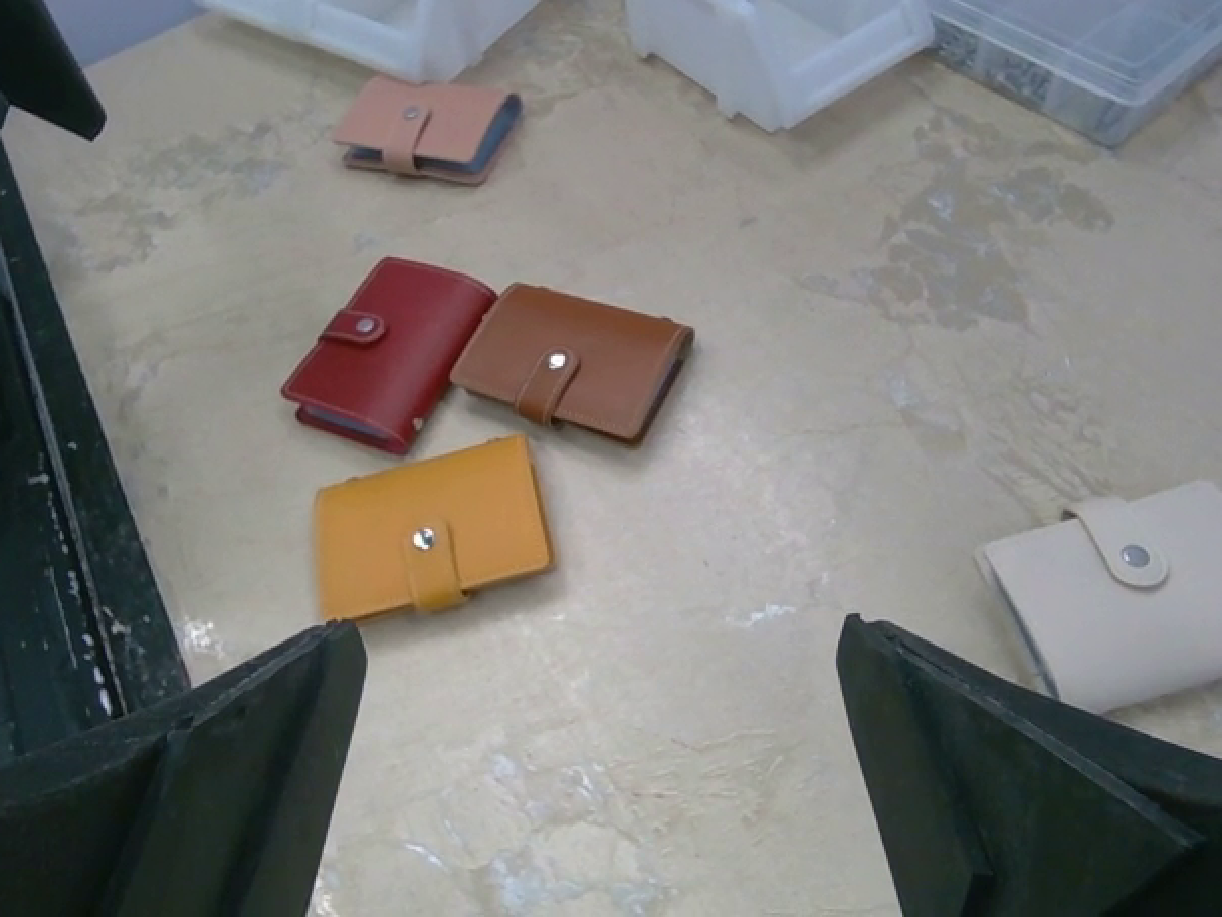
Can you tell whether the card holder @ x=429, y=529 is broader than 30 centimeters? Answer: no
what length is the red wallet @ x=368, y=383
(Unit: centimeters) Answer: It comes to about 10.7 centimeters.
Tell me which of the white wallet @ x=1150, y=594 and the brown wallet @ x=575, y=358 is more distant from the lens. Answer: Probably the brown wallet.
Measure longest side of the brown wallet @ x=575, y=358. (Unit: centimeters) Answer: Roughly 10.7 centimeters at its longest.
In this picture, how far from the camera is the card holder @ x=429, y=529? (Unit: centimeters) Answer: The card holder @ x=429, y=529 sits about 39.1 centimeters away.
